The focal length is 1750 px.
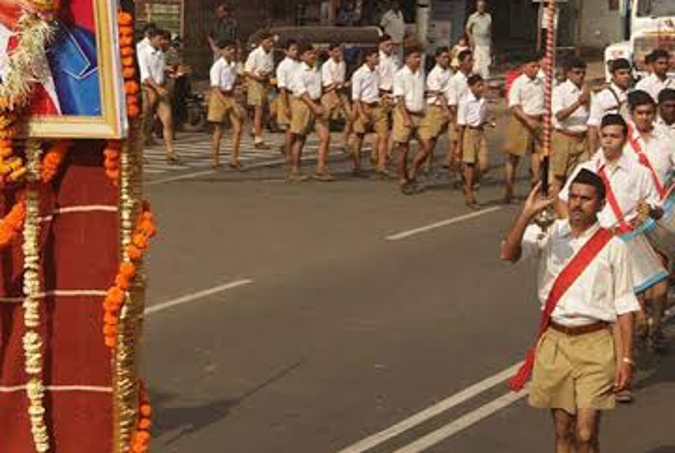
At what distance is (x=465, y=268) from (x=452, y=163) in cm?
578

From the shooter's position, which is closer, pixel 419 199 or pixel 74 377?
pixel 74 377

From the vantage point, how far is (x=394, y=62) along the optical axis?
2349 centimetres

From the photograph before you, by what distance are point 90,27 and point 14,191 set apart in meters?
0.78

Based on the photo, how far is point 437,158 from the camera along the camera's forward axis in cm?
2572

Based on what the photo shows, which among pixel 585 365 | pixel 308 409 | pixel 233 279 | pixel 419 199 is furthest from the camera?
pixel 419 199

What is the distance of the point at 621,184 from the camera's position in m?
12.1

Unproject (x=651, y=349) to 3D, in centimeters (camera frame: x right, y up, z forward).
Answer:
(234, -92, 1330)

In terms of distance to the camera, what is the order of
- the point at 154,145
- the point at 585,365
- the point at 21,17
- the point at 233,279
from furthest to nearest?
the point at 154,145
the point at 233,279
the point at 585,365
the point at 21,17

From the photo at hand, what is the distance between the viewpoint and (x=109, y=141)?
642cm

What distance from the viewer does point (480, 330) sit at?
13.7 m

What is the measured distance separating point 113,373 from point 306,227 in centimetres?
1182

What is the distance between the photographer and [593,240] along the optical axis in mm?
9021

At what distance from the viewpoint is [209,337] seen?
1299cm

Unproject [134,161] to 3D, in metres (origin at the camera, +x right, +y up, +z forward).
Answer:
(-0.76, 0.24, 6.51)

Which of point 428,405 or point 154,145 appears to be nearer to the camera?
point 428,405

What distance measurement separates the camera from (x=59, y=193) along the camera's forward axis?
6653 mm

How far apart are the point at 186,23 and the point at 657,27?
355 inches

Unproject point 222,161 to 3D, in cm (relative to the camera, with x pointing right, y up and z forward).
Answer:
(-159, 89, 2413)

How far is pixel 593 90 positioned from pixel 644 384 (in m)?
6.70

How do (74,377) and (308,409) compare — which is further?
(308,409)

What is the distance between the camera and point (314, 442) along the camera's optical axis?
10.4 meters

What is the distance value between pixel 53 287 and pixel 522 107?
1361 centimetres
